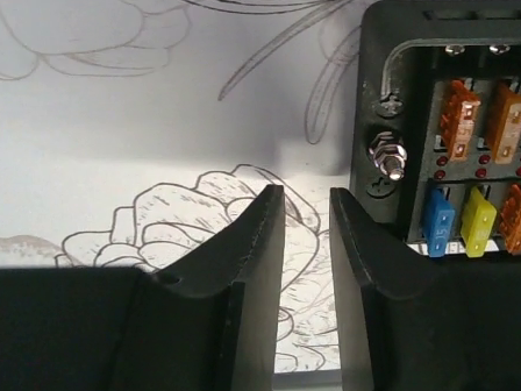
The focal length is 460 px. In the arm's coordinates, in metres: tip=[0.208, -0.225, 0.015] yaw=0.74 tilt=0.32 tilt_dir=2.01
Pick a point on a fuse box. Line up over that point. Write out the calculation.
Fuse box: pixel (494, 115)
Going straight down, the gripper lands at: (290, 174)
Error right in the picture: about 0.057 m
Error up in the picture: about 0.034 m
Picture right, in the arm's axes = (cos(yaw), sin(yaw)) = (cos(0.74), sin(0.74)) = (0.738, 0.674)
Picture up, in the arm's axes = (-sin(yaw), cos(yaw)) = (-0.674, 0.738)
Move = error right * picture right + error up * picture up = 0.057 * (0.738, 0.674) + 0.034 * (-0.674, 0.738) = (0.019, 0.064) m
Goal = tip + move = (0.208, -0.225) + (0.019, 0.064) = (0.227, -0.161) m
Distance to move = sqrt(0.019^2 + 0.064^2) = 0.067 m
Lined up before the move (within 0.02 m)? 0.067 >= 0.02, so no
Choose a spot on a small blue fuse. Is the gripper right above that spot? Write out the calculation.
Small blue fuse: pixel (439, 213)
Going straight down, the gripper lands at: (290, 174)
Error right in the picture: about 0.043 m
Error up in the picture: about 0.004 m
Picture right, in the arm's axes = (cos(yaw), sin(yaw)) = (cos(0.74), sin(0.74)) = (0.738, 0.674)
Picture up, in the arm's axes = (-sin(yaw), cos(yaw)) = (-0.674, 0.738)
Move = error right * picture right + error up * picture up = 0.043 * (0.738, 0.674) + 0.004 * (-0.674, 0.738) = (0.029, 0.032) m
Goal = tip + move = (0.208, -0.225) + (0.029, 0.032) = (0.237, -0.193) m
Distance to move = sqrt(0.029^2 + 0.032^2) = 0.043 m
Lined up (within 0.02 m)? 0.043 >= 0.02, so no
